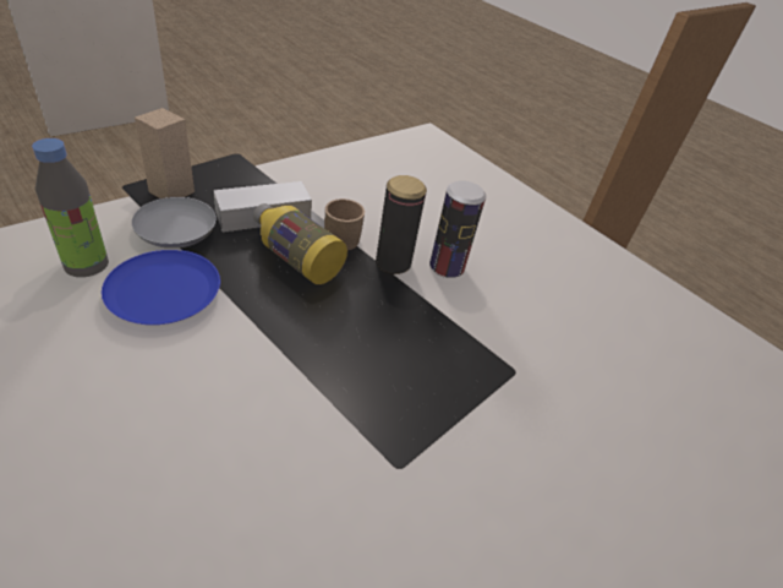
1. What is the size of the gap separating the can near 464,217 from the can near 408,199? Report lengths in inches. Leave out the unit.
1.0
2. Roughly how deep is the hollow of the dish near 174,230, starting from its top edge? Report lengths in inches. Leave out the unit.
0.6
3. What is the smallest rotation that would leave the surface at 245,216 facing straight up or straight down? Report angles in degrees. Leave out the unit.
90
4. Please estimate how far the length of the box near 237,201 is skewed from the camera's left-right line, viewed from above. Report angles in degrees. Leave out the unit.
24
